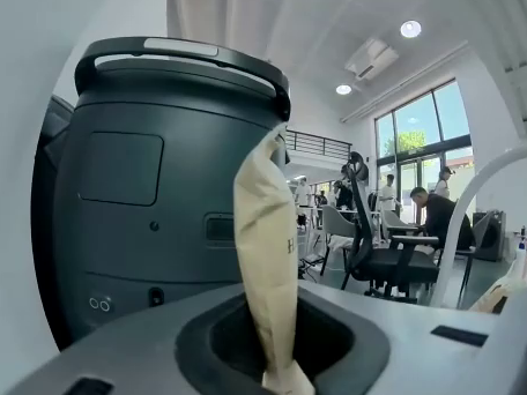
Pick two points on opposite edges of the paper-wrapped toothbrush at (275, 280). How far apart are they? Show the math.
Actual span ≈ 2.7 cm
Edges: (242, 284), (298, 278)
Apparent span = √((298 - 242)² + (284 - 278)²) = 56 px
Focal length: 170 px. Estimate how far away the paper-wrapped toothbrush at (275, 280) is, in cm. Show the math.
Depth = focal length · actual span / apparent span = 170 · 2.7 / 56 = 8.2 cm
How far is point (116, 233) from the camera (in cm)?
22.7
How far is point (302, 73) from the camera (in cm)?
498.8
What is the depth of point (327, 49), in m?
3.951
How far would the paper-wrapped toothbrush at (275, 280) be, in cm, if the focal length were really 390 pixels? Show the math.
Depth = focal length · actual span / apparent span = 390 · 2.7 / 56 = 18.8 cm
